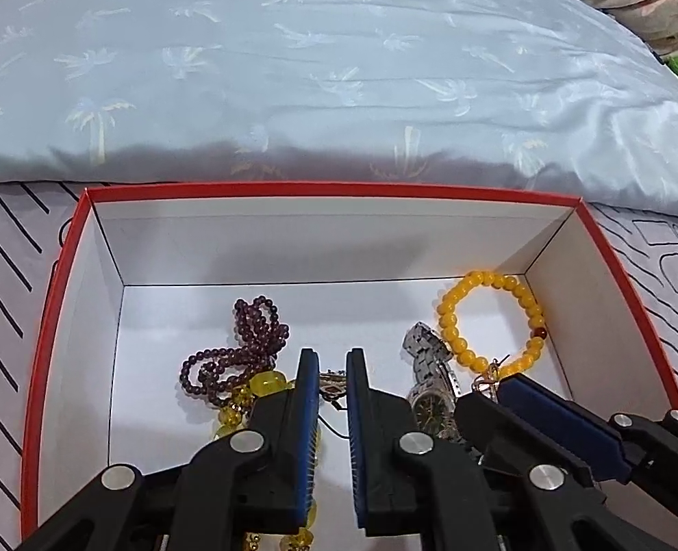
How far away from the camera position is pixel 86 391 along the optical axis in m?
0.13

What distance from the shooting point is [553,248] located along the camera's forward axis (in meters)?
0.21

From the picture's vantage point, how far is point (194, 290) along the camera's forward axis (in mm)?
192

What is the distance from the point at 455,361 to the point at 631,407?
0.299 feet

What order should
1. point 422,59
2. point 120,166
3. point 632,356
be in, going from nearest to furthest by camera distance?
point 632,356
point 120,166
point 422,59

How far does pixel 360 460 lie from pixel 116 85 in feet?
0.82

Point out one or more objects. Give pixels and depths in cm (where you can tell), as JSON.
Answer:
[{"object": "purple bead strand", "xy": [242, 348]}, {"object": "pale blue quilt", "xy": [297, 26], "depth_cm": 30.0}, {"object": "red-rimmed white box", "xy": [331, 197], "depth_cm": 16.3}]

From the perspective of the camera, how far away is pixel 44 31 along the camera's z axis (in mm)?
245

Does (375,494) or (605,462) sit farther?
(605,462)

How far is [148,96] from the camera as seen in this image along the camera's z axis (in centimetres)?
21.4

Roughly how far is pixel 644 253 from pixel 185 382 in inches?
13.09

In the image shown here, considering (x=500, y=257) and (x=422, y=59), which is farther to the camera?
(x=422, y=59)

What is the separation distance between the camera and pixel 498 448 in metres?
0.11

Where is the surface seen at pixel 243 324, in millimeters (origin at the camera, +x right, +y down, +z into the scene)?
(-41, 21, 179)

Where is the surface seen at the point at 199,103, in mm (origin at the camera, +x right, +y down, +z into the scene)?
(-80, -99, 219)

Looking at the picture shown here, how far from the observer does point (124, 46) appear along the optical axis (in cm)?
24.3

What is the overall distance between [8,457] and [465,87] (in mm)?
361

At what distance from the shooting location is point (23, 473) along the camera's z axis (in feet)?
0.26
